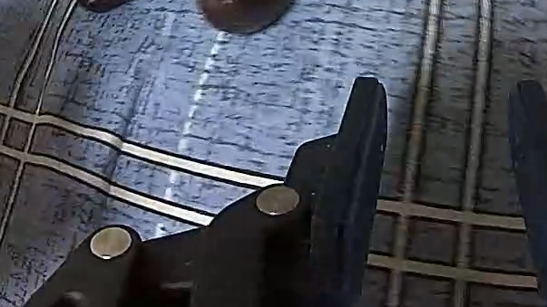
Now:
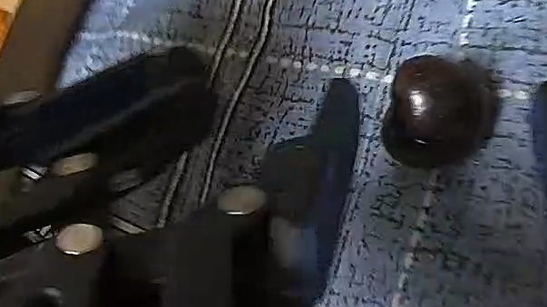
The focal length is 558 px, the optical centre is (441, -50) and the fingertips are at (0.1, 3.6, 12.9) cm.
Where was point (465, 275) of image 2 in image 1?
[239, 103]
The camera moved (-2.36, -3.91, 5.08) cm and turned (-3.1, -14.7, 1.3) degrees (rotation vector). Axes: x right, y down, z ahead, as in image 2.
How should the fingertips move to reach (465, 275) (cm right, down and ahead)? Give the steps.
Same point in image 1: (239, 103)
Lens distortion: too large to triangulate
Depth by eye: about 11.5 cm
Right of the camera: about 0.6 cm
Down from the camera: about 7.7 cm
Offset = (right, down, depth) - fingertips = (0.6, 7.7, 11.5) - (0.1, 3.6, 12.9) = (0.5, 4.1, -1.4) cm
Is that point where the fingertips would close? no
